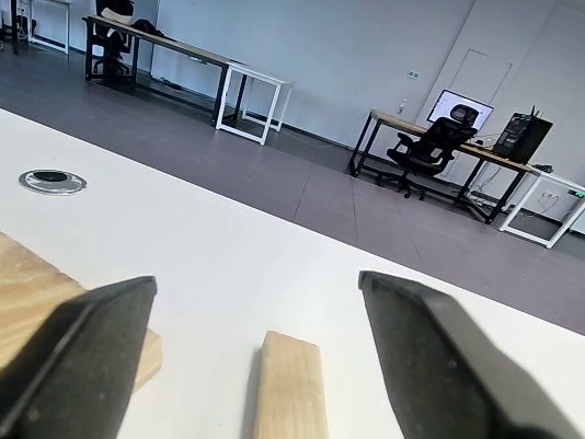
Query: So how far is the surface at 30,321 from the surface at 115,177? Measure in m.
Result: 0.230 m
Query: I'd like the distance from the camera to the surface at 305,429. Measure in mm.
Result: 146 mm
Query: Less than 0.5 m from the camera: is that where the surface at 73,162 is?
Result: Yep
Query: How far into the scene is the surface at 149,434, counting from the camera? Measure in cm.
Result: 14.1 cm
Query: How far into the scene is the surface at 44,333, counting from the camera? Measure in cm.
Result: 5.8 cm
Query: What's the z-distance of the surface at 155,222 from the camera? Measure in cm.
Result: 29.5 cm
